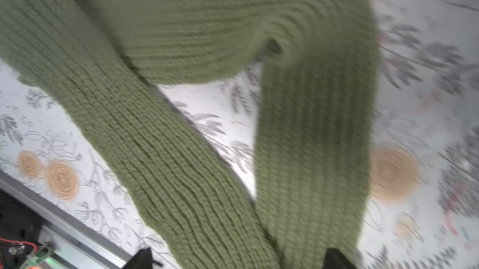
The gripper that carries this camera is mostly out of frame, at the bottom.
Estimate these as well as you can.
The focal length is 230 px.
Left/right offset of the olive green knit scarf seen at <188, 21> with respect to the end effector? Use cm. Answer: Best guess: 4.0 centimetres to the left.
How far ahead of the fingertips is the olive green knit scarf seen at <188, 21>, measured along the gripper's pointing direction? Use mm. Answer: About 131 millimetres.
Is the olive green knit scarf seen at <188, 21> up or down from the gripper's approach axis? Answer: Move up.
